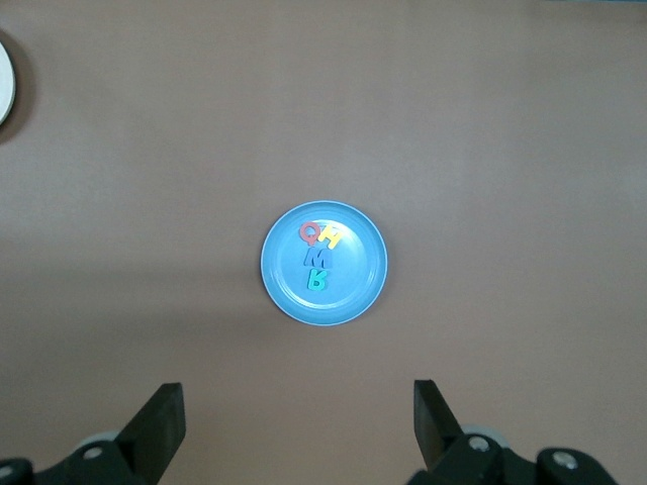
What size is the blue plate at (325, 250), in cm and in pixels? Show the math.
Actual size ~ 19.6 cm
Edges: (261, 263), (386, 263)
Size in pixels = 386 - 261 = 125 px
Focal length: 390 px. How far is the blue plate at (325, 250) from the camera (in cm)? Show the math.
Distance = focal length * actual size / size in pixels = 390 * 19.6 / 125 = 61.2 cm
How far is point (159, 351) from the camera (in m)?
0.636
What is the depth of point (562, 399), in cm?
65.7
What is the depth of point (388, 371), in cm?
64.7
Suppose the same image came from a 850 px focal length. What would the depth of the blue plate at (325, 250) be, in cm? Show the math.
Distance = focal length * actual size / size in pixels = 850 * 19.6 / 125 = 133.3 cm
